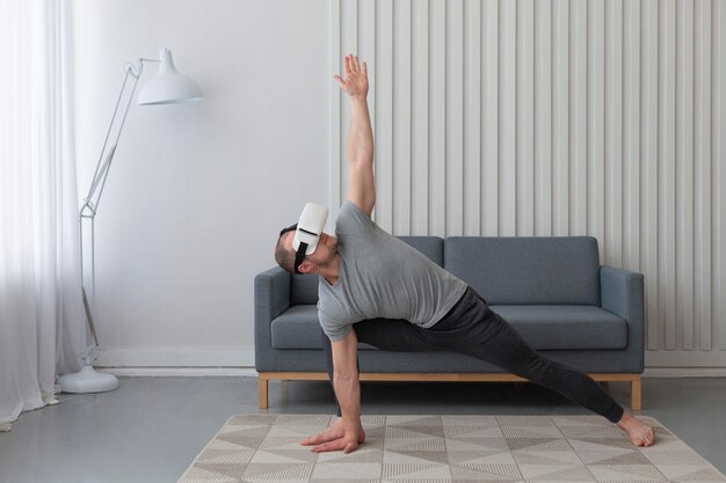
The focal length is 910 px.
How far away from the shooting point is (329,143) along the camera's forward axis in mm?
4914

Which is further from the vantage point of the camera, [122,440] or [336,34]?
[336,34]

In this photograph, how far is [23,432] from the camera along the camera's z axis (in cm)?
370

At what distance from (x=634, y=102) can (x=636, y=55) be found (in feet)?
0.83

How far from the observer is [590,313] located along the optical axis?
4.18m

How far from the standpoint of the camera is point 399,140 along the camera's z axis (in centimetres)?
489

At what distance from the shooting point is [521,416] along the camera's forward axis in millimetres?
3902

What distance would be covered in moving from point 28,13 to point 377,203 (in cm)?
197

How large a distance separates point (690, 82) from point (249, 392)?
9.29 feet

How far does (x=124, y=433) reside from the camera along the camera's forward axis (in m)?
3.63

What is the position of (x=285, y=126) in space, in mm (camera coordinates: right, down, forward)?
(-420, -625, 4953)

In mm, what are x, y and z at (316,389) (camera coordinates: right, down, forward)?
(-234, 741, 4543)

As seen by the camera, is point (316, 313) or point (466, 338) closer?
point (466, 338)

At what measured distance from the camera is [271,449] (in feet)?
10.9

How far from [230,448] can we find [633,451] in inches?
58.1

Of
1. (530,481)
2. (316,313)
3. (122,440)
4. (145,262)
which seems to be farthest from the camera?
(145,262)

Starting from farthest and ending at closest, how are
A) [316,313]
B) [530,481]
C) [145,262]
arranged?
[145,262] > [316,313] > [530,481]

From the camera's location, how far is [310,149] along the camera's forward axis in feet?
16.3

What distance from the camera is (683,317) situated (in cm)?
491

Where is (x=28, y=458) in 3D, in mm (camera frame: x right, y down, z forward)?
(-1211, 785, 3295)

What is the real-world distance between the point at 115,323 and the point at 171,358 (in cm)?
36

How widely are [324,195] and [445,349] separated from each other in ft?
5.87

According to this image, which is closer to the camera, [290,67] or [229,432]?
[229,432]
